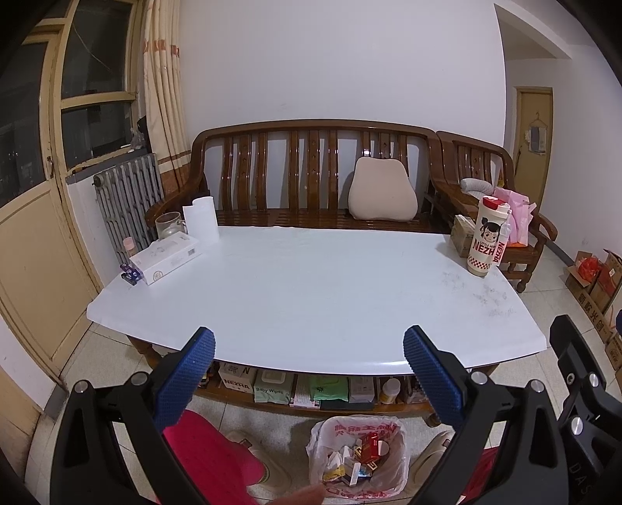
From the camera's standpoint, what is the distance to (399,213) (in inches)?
50.61

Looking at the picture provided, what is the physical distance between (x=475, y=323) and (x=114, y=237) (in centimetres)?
152.9

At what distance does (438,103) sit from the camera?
3.855ft

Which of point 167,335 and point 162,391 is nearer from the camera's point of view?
point 162,391

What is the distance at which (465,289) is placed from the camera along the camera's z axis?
1.503ft

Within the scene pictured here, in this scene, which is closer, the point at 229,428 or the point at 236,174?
the point at 229,428

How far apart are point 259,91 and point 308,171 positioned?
26.09 inches

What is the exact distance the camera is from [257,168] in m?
1.470

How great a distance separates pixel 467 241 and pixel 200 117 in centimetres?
173.8

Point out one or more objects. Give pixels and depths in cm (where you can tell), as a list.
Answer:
- white box (167, 258): 52.3 cm
- white bag (359, 458): 48.0 cm
- paper roll (201, 219): 61.4 cm
- cartoon-printed bottle (487, 237): 43.2 cm
- glass jar (168, 225)

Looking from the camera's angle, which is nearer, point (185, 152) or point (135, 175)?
point (135, 175)

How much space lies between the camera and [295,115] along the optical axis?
1338 millimetres

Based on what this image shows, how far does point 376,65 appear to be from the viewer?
1099 mm

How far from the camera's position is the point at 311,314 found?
42.6 centimetres

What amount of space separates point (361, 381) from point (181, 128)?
1717 mm

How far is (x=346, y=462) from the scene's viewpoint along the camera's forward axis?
1.612 ft

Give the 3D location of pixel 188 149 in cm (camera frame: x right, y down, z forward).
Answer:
(-83.7, -77.6, 137.6)

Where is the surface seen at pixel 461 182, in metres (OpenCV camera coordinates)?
(0.976, -0.507, 1.244)
